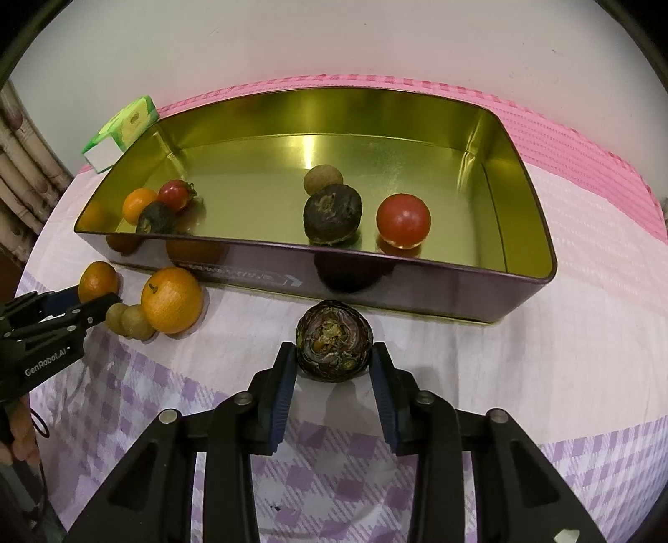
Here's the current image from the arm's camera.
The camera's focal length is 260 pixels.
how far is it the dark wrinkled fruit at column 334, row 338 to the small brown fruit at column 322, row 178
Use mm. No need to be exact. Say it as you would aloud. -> one hundred millimetres
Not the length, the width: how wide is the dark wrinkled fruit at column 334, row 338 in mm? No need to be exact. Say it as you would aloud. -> thirty-six millimetres
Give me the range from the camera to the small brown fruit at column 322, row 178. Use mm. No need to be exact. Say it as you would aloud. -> one hundred fifty-three millimetres
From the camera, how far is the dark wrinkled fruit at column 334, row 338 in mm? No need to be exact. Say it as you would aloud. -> one hundred eight millimetres
